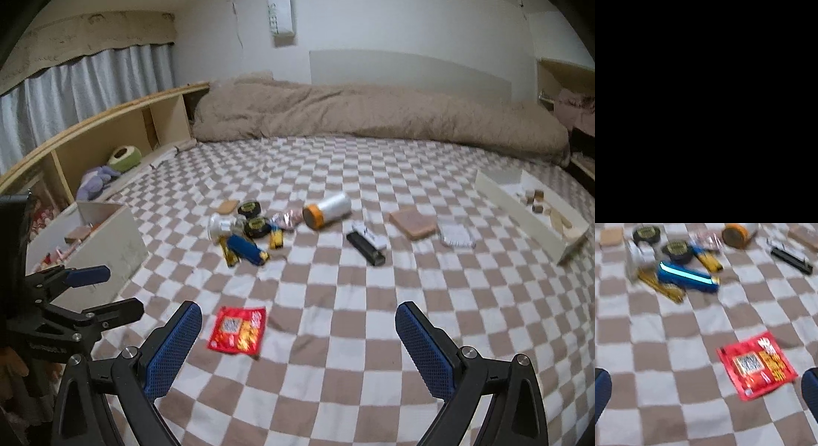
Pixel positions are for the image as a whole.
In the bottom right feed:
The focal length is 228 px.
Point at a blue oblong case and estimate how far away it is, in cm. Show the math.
Pixel: (688, 277)
Endpoints: (656, 270), (719, 285)
Span in pixels = sqrt((719 - 656)^2 + (285 - 270)^2) = 65 px
Actual span ≈ 8.5 cm
Depth = focal length * actual span / span in pixels = 228 * 8.5 / 65 = 29.8 cm
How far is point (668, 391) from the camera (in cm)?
20.4
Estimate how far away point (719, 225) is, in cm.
42.3
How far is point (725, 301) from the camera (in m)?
0.293
